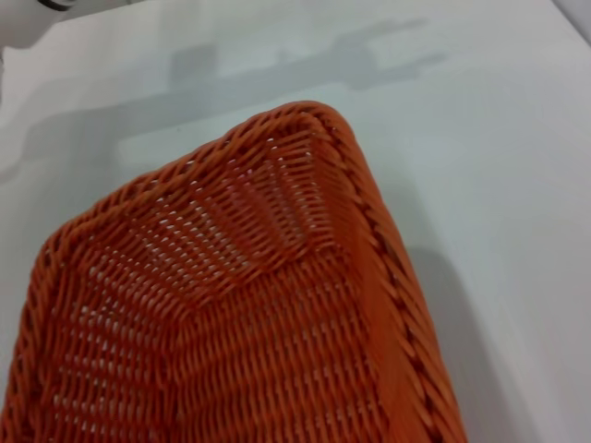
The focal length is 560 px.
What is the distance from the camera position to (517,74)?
18.86 inches

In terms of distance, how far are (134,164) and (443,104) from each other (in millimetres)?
281

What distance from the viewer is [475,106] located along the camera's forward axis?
0.465 m

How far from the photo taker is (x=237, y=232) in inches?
14.64

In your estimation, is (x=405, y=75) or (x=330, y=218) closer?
(x=330, y=218)

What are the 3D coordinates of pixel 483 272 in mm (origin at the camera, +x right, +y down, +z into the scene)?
(118, 33, 366)

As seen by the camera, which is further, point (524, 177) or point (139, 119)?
point (139, 119)

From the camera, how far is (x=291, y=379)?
13.15 inches

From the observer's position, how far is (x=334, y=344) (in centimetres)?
34.1

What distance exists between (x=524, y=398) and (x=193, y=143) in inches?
13.69

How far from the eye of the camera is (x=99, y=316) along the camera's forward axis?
1.112 feet

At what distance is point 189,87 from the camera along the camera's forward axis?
0.575m

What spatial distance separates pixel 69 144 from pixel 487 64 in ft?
1.318

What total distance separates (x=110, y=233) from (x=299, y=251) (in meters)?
0.125

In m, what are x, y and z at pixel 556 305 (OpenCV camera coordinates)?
(0.154, 0.050, 0.342)

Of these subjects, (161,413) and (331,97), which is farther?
(331,97)

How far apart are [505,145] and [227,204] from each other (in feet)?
0.729

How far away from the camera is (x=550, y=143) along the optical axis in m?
0.422

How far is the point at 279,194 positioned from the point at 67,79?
398mm

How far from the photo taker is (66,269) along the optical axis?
0.327 metres

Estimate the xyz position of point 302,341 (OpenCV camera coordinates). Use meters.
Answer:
(0.000, 0.075, 0.349)
